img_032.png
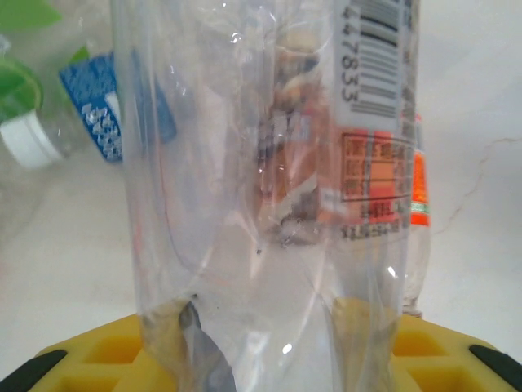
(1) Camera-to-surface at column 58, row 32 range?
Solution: 7.6 inches
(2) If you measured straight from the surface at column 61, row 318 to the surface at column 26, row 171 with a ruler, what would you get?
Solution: 4.0 inches
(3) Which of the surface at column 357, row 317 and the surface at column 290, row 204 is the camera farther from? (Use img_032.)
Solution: the surface at column 290, row 204
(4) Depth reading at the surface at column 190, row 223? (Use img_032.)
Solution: 8.9 inches
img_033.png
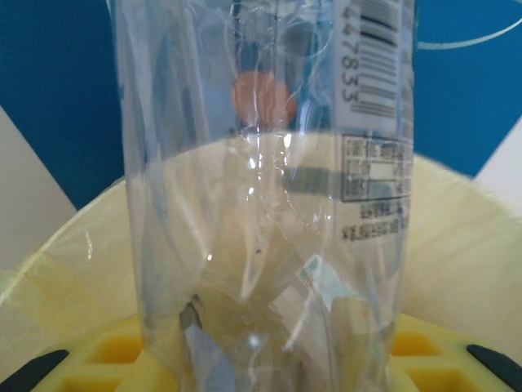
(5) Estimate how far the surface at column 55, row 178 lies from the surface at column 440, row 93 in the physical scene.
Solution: 10.8 inches
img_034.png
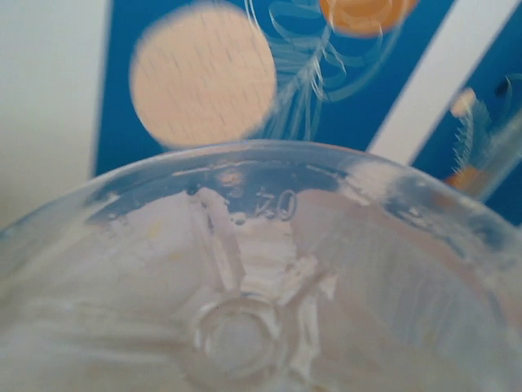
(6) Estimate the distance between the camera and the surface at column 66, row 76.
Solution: 12.2 inches
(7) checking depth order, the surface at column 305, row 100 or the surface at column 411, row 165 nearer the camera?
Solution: the surface at column 305, row 100
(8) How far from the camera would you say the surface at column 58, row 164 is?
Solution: 14.1 inches
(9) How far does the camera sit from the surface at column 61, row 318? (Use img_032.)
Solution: 7.8 inches
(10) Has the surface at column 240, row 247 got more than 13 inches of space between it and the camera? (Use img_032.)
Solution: no
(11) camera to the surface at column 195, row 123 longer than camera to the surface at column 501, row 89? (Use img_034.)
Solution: no
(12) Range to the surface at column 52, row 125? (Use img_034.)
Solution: 13.1 inches
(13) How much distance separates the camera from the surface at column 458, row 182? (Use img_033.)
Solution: 7.1 inches
